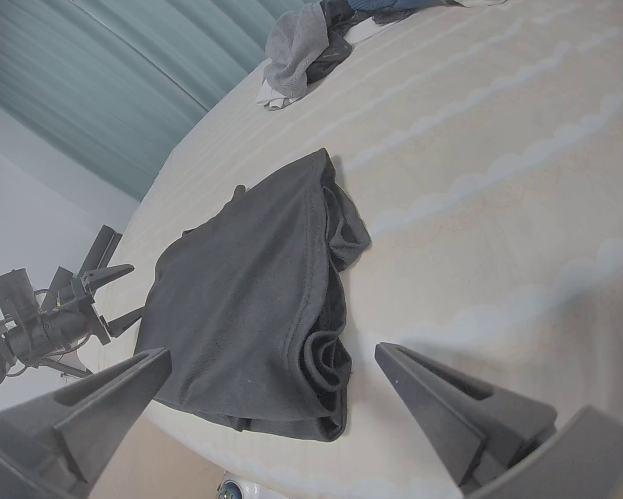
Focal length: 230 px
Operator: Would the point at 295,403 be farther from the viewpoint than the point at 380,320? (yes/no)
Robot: No
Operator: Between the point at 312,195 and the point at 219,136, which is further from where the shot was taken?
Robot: That would be the point at 219,136.
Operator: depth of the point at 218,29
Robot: Somewhere near 0.954 metres.
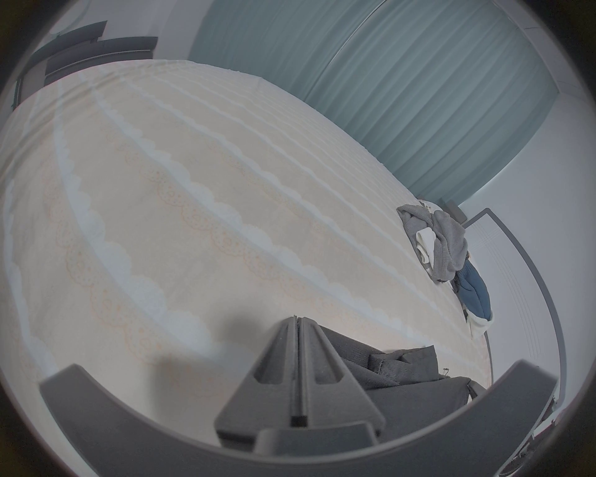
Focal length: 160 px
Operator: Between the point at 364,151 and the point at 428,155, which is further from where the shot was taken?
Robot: That would be the point at 428,155.
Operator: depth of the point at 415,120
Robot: Somewhere near 0.900 metres.
